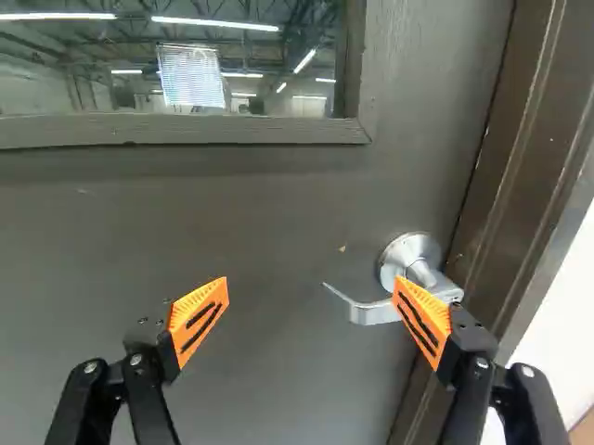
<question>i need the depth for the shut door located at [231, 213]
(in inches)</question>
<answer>About 7.9 inches</answer>
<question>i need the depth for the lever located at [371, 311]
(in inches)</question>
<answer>About 7.9 inches</answer>
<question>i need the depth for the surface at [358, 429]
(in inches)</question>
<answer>About 15.9 inches</answer>
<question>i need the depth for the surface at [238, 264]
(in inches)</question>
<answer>About 8.6 inches</answer>
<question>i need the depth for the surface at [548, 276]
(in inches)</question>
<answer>About 7.9 inches</answer>
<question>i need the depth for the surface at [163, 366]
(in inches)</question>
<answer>About 4.4 inches</answer>
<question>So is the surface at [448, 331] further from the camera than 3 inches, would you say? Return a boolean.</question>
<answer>True</answer>
